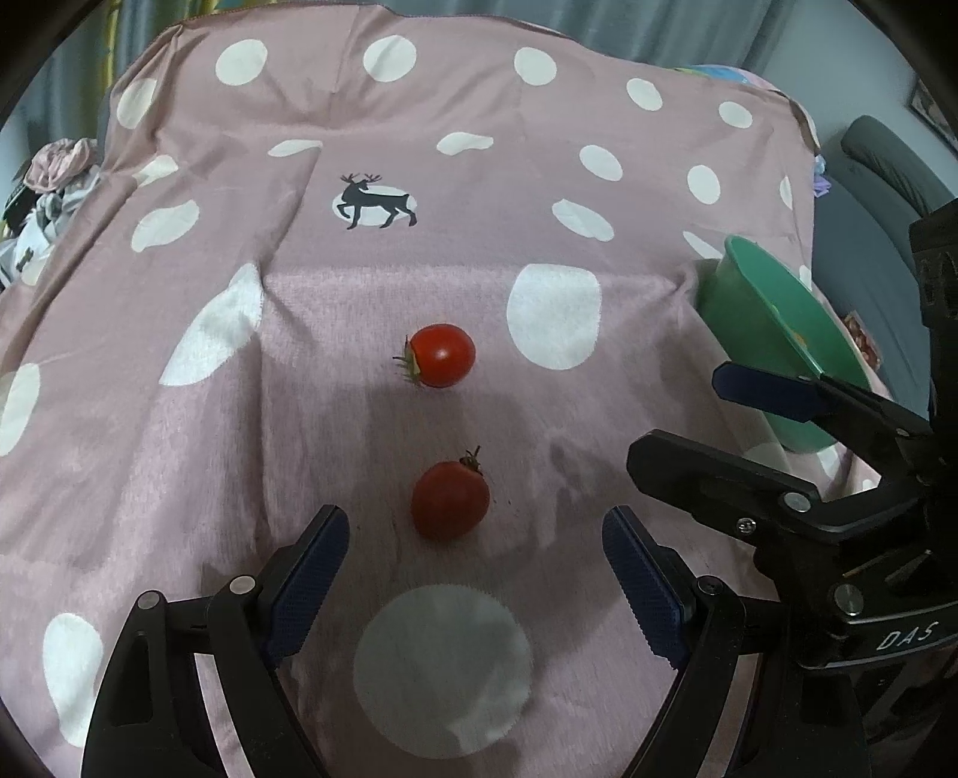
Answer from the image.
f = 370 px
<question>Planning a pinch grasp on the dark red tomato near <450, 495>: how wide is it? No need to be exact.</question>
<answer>3 cm.</answer>
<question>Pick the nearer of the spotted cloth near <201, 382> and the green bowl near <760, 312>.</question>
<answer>The spotted cloth.</answer>
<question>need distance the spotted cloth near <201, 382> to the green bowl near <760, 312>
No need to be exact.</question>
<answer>30 cm.</answer>
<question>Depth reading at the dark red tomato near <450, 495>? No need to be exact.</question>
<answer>13 cm.</answer>
